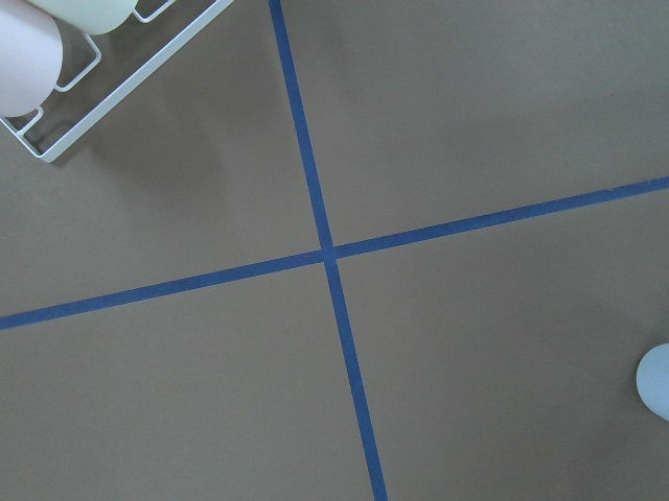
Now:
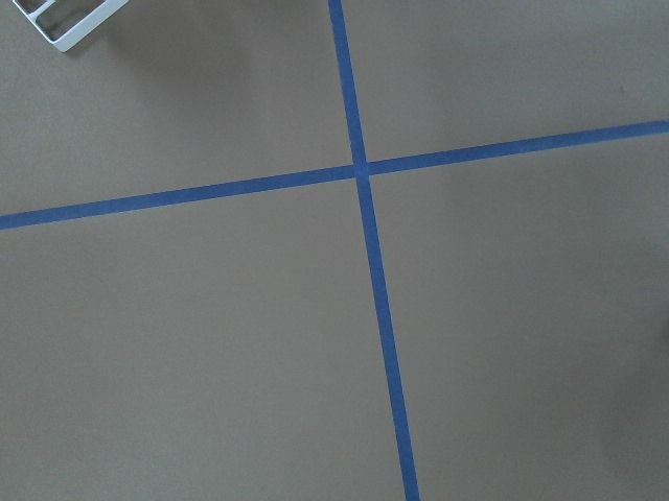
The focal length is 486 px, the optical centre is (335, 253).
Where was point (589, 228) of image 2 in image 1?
[545, 295]
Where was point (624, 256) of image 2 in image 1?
[581, 319]
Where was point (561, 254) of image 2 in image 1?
[522, 321]
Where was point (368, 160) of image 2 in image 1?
[334, 245]
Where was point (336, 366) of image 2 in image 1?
[315, 442]
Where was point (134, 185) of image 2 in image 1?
[118, 281]
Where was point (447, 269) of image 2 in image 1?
[415, 343]
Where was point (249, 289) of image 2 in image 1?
[229, 373]
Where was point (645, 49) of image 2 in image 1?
[585, 125]
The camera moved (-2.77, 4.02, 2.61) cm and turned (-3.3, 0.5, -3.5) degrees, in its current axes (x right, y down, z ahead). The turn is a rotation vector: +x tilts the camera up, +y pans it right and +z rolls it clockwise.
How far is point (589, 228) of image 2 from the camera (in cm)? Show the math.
Same point in image 1: (545, 295)
Lens distortion: small
With the camera's turn undone = (545, 295) rotated by (3.3, -0.5, 3.5) degrees = (537, 279)
Shift in x = 537 - 589 = -52 px
Pixels from centre = 537 - 335 = 202 px
Depth = (focal length · move right - pixels from centre · move ahead) / shift = (486 · (-2.77) - 202 · 2.61) / (-52) = (-1346.22 - 527.22) / (-52) = -1873.44 / (-52) = 36.0 cm
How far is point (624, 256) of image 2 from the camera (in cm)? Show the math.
Same point in image 1: (581, 319)
Lens distortion: small
With the camera's turn undone = (581, 319) rotated by (3.3, -0.5, 3.5) degrees = (570, 305)
Shift in x = 570 - 624 = -54 px
Pixels from centre = 570 - 335 = 235 px
Depth = (focal length · move right - pixels from centre · move ahead) / shift = (486 · (-2.77) - 235 · 2.61) / (-54) = (-1346.22 - 613.35) / (-54) = -1959.57 / (-54) = 36.3 cm
